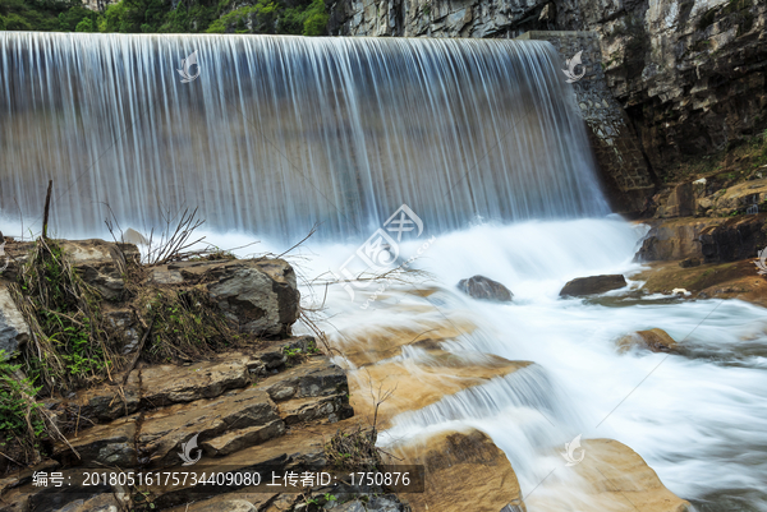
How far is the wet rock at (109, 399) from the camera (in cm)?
269.7
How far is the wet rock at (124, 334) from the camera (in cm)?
314.3
